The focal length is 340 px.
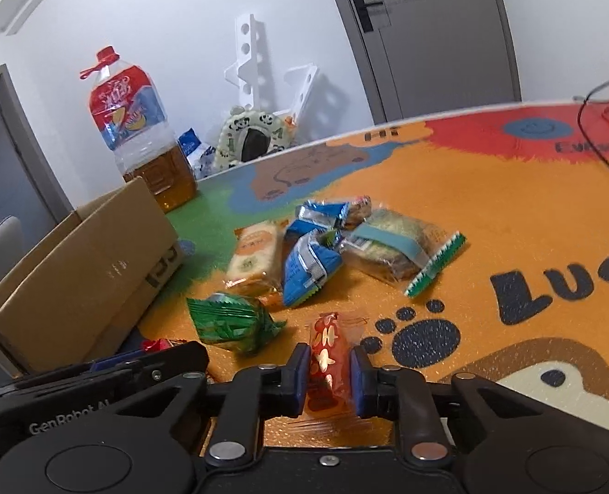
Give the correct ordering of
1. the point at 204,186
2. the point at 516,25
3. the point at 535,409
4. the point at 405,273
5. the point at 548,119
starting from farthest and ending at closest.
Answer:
the point at 516,25 → the point at 204,186 → the point at 548,119 → the point at 405,273 → the point at 535,409

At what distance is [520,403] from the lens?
66 millimetres

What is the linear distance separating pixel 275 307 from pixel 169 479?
0.610 feet

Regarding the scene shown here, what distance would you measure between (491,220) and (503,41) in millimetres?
1817

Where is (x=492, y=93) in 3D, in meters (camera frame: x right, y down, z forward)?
(1.010, -0.868, 1.554)

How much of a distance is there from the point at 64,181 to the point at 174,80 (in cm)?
132.8

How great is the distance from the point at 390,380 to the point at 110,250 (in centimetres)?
24.8

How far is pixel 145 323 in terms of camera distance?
27.5cm

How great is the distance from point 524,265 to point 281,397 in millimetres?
170

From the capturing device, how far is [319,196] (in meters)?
0.36

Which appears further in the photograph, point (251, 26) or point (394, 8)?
point (251, 26)

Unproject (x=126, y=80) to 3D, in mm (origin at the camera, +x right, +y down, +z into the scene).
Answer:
(-264, -247, 414)

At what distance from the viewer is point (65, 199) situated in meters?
2.30

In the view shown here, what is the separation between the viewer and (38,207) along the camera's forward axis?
2.25 meters

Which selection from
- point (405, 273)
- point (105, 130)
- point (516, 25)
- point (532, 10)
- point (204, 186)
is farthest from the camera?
point (516, 25)

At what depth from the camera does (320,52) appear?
1.63 metres

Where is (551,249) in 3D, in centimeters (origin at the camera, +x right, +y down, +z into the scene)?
(15.8, -0.1, 18.0)

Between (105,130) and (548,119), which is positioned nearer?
(548,119)

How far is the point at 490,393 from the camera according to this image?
0.07 metres

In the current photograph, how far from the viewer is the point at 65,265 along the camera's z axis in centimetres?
21.3

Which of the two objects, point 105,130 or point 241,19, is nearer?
point 105,130

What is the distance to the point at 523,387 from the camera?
122mm

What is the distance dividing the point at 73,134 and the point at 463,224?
2.84 metres
